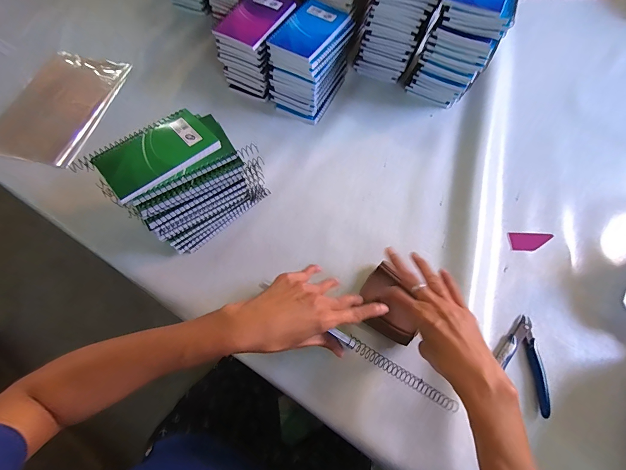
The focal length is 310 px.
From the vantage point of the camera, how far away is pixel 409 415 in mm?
372

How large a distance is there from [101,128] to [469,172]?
64.8cm

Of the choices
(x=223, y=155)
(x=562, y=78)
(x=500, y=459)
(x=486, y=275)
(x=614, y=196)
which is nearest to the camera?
(x=500, y=459)

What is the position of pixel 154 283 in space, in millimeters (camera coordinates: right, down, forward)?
(-237, 73, 452)

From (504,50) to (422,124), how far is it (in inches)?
10.61

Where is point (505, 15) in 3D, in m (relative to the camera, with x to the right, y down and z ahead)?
(0.268, -0.306, 0.460)

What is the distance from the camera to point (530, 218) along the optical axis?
1.672ft

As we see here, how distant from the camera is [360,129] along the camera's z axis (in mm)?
575

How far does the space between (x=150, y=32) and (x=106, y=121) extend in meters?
0.28

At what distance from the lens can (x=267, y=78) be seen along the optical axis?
55.8 centimetres

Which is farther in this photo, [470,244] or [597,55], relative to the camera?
[597,55]

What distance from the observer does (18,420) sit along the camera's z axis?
0.845 feet

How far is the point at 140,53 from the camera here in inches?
25.90

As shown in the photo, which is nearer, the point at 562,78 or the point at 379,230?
the point at 379,230

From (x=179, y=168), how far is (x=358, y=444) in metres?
0.38

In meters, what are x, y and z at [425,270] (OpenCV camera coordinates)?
(0.138, 0.044, 0.392)

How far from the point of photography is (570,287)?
1.501ft

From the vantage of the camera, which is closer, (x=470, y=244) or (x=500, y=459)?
(x=500, y=459)

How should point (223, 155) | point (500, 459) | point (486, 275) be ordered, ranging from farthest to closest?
1. point (486, 275)
2. point (223, 155)
3. point (500, 459)

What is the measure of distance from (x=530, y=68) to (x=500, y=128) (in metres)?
0.18

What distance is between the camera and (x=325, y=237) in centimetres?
47.9

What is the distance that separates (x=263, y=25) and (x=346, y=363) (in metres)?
0.54

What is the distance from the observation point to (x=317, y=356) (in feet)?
1.27
